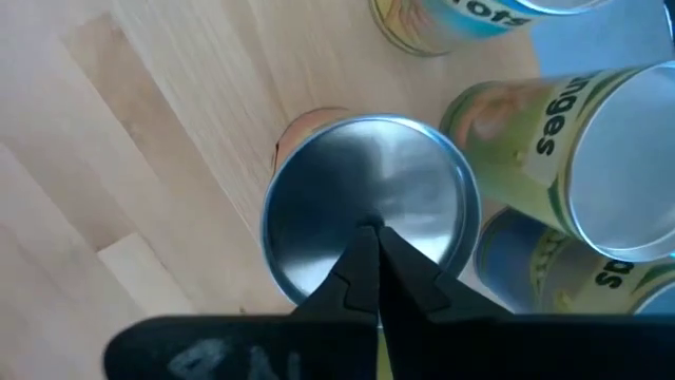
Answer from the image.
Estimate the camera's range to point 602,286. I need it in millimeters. approximately 143 millimeters
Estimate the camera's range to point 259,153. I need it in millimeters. approximately 189 millimeters
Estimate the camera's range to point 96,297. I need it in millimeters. approximately 341 millimeters
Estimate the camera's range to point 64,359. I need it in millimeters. approximately 352 millimeters
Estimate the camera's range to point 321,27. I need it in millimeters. approximately 178 millimeters
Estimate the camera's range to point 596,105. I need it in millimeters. approximately 108 millimeters
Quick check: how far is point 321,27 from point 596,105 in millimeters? approximately 129 millimeters
